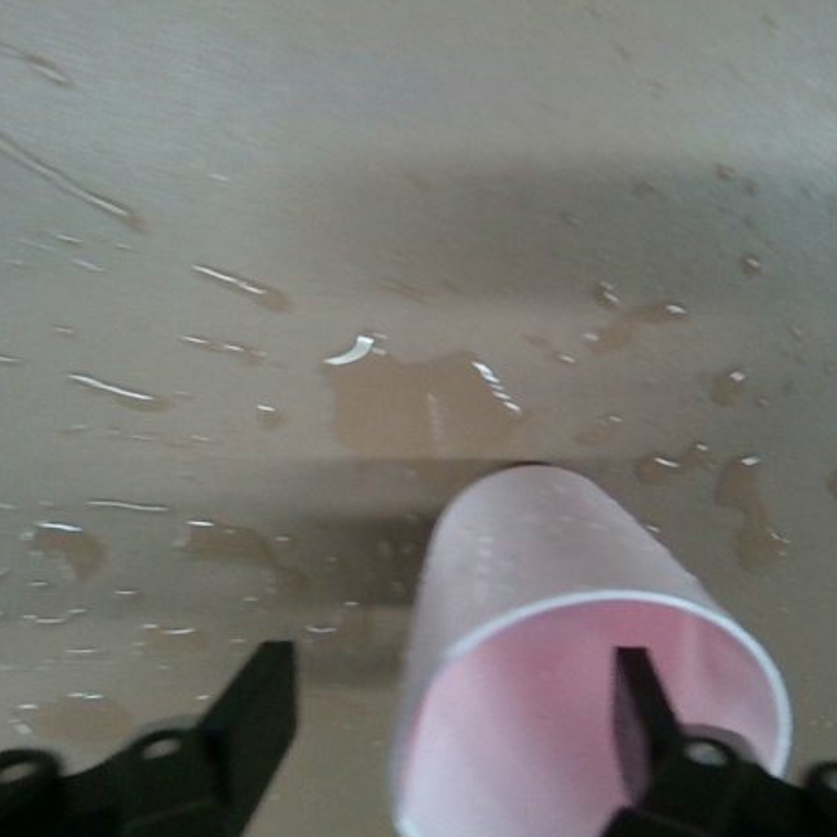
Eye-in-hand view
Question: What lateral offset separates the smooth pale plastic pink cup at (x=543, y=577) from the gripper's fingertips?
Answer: 1.9 centimeters to the right

